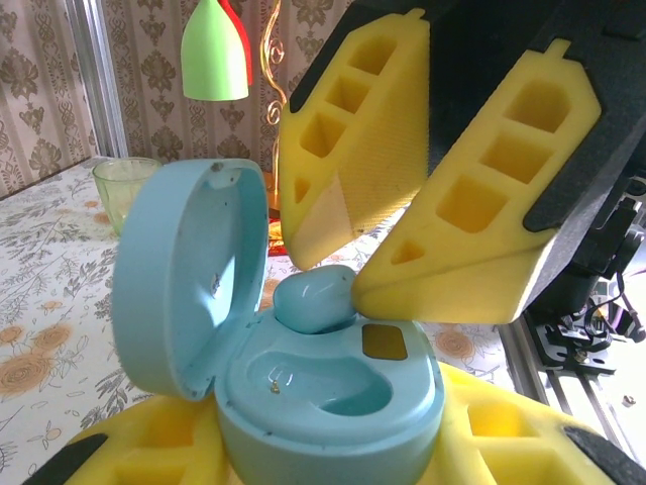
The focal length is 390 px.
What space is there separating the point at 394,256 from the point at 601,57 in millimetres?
53

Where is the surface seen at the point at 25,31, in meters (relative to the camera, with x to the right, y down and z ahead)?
(-0.460, -0.323, 0.597)

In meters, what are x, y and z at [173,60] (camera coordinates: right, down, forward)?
(-0.279, -0.333, 0.709)

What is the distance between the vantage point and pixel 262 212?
0.099 metres

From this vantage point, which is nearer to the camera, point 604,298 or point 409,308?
point 409,308

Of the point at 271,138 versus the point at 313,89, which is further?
the point at 271,138

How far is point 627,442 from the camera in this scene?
32.7 centimetres

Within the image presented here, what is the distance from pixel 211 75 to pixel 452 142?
1.399 ft

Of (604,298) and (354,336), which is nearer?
(354,336)

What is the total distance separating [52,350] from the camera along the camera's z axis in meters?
0.356

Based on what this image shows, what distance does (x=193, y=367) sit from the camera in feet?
0.224

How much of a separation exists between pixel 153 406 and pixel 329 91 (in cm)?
7.9

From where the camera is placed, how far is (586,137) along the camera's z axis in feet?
0.223

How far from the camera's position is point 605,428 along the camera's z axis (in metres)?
0.335

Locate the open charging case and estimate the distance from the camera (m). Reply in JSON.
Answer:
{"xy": [192, 278], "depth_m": 0.073}

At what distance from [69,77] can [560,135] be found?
840 millimetres

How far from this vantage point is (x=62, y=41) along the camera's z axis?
663mm

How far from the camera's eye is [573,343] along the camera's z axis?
40.9 centimetres
